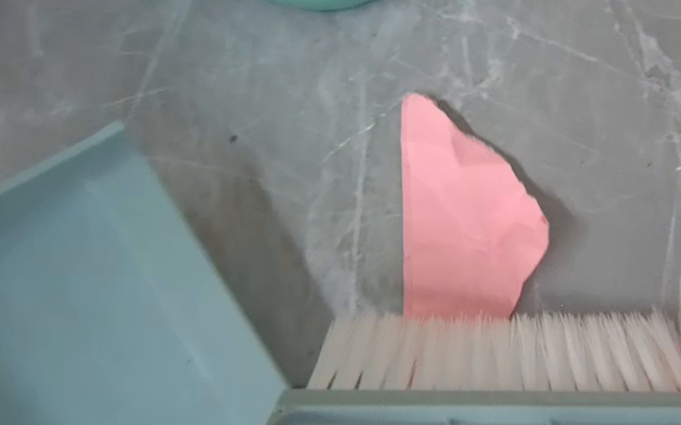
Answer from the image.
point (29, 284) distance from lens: 20.8 cm.
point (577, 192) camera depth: 18.9 cm.
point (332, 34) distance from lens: 23.9 cm.
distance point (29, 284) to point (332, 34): 13.0 cm.
